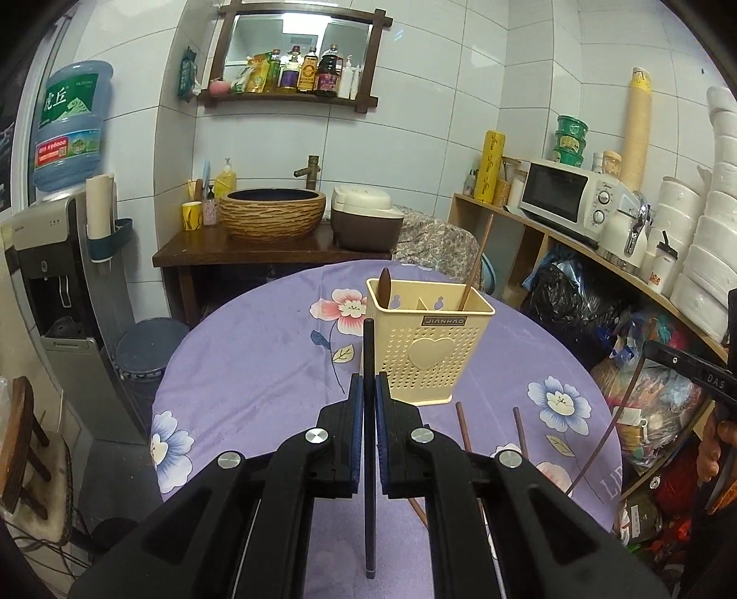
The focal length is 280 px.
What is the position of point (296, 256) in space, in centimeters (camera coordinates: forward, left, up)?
(81.9, 21.8, 15.8)

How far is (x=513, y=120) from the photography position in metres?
1.06

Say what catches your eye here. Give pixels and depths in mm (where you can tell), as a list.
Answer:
- brown chopstick (478, 261)
- dark wooden handle (385, 281): 316 mm
- black chopstick (369, 350)
- cream utensil holder (433, 355): 316 mm
- basin (272, 212): 768 mm
- purple flowered cloth (258, 369): 375 mm

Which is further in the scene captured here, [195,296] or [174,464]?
[195,296]

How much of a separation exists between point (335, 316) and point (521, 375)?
360 mm

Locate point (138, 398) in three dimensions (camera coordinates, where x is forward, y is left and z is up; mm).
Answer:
(626, 715, -276)

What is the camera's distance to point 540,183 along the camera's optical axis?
91.7 centimetres

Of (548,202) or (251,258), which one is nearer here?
(251,258)

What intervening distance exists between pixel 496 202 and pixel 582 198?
19.55 inches

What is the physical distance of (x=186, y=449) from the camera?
24.0cm

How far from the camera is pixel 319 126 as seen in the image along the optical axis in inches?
40.09

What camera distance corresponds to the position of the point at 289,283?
23.79 inches

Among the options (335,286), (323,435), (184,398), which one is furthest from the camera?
(335,286)

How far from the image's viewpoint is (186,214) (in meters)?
0.88

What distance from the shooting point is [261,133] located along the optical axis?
0.96 meters

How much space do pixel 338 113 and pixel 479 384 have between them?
117.2cm

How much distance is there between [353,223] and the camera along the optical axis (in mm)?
813

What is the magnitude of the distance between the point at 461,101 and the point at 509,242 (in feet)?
2.50
